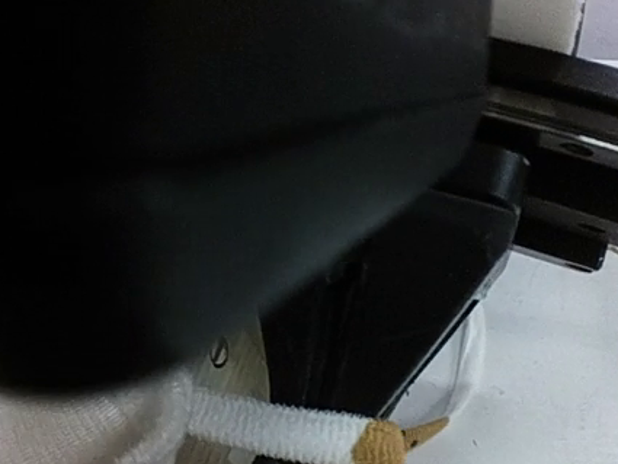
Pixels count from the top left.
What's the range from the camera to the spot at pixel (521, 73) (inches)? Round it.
3
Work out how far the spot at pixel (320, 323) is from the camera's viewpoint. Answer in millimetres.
87
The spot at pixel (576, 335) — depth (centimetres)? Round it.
21
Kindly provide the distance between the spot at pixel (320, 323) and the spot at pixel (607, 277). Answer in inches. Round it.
8
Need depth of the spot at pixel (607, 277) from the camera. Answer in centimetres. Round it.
23
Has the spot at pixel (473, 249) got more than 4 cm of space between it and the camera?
yep
